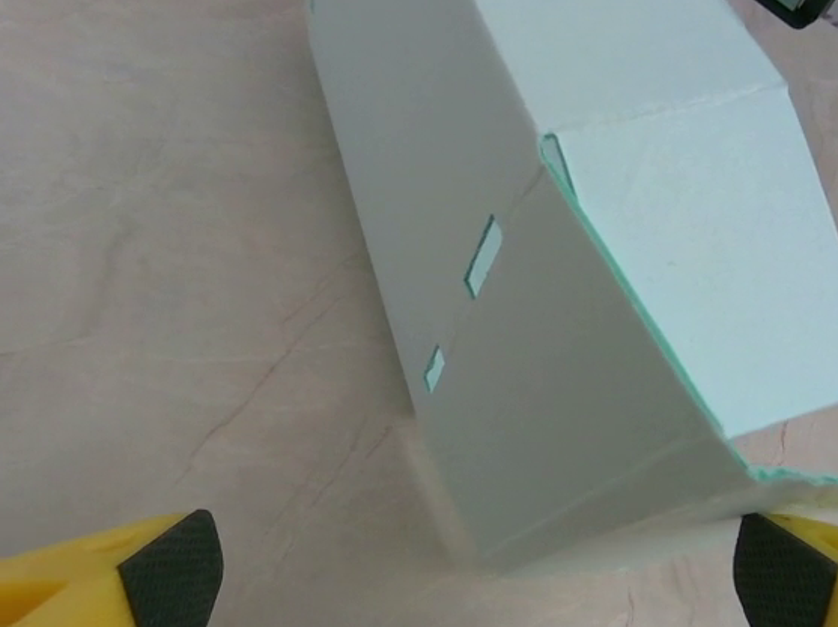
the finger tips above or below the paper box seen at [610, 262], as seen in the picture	Below.
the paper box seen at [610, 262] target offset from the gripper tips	Right 1.6 centimeters, up 4.7 centimeters, forward 0.2 centimeters.
